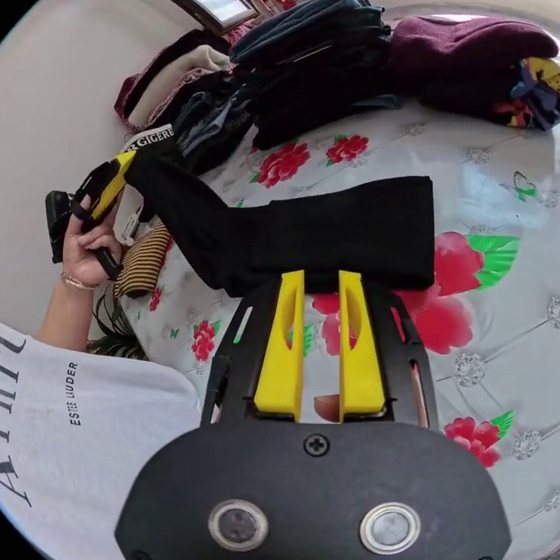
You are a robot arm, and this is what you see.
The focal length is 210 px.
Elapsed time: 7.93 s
Let me know the depth of point (476, 225). [inches] Tell me briefly. -> Looks like 7 inches.
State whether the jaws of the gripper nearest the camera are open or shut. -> The jaws are open.
Which one is less deep in the scene, point (403, 198) or the point seen at (323, 229)? Tell me briefly. -> Point (403, 198) is the nearer one.
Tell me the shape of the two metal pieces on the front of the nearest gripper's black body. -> They are round.
the depth at point (336, 242) (inches)? Tell me briefly. -> Approximately 12 inches.
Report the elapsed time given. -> The elapsed time is 7.93 s.
What is the depth value of point (135, 288) (inches)? Tell me briefly. -> Depth: 28 inches.
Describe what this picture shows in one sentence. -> A person using hand-held grippers with yellow jaws handles a black garment on a pale, floral-patterned surface, with piles of clothes behind it.
